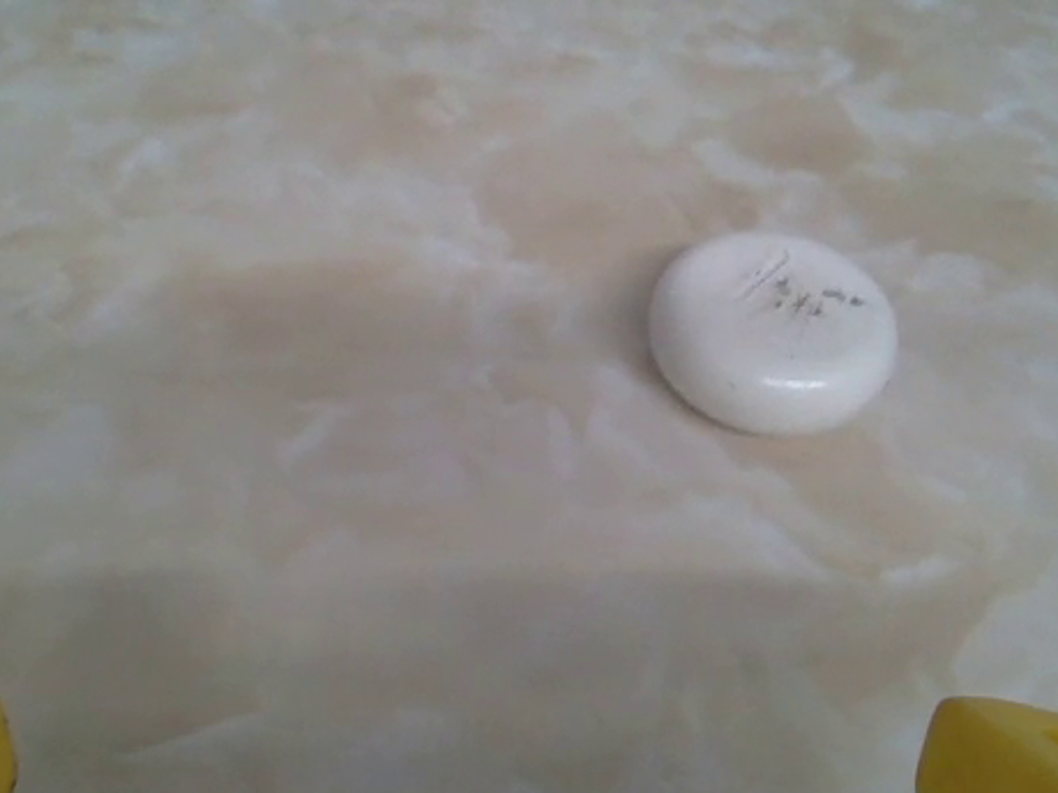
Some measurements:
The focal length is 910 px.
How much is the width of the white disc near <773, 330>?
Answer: It's about 4.9 cm across.
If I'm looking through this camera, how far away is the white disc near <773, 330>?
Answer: I'd say 17.6 cm.
